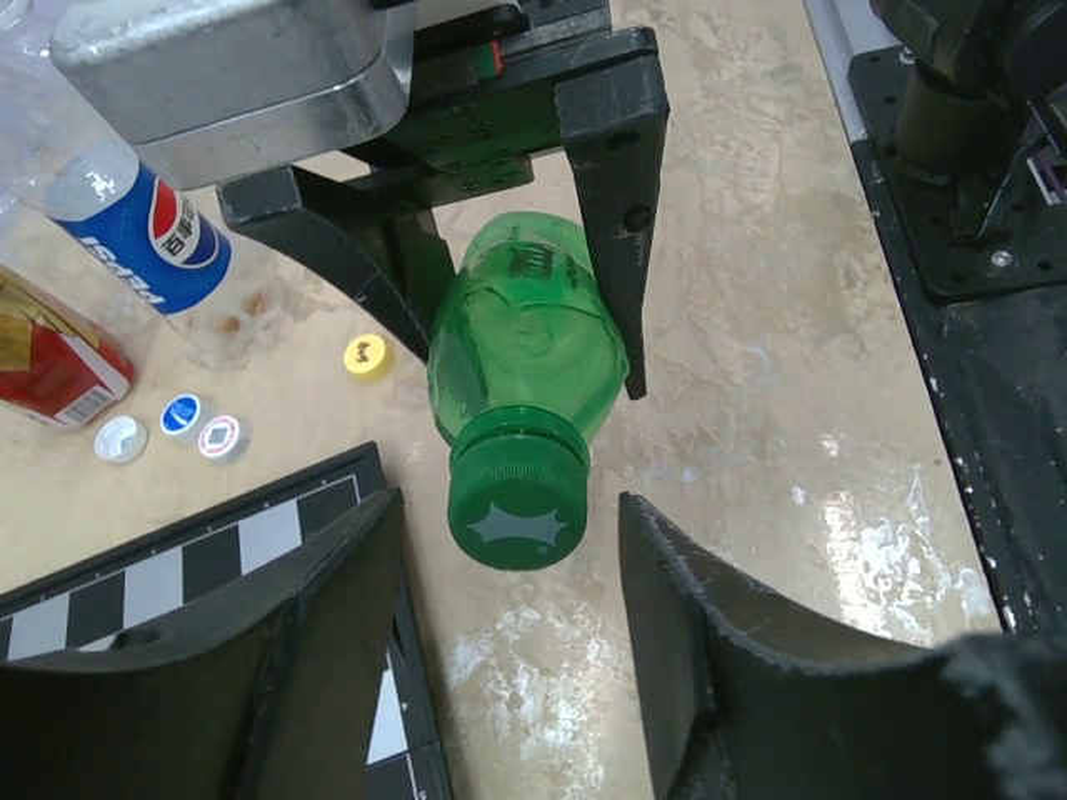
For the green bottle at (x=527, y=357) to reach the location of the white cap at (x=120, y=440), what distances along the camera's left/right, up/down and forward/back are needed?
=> 275 mm left, 35 mm down and 261 mm forward
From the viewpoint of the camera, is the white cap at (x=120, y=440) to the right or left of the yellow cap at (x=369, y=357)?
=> left
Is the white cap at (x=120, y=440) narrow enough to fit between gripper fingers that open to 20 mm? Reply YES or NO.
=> NO
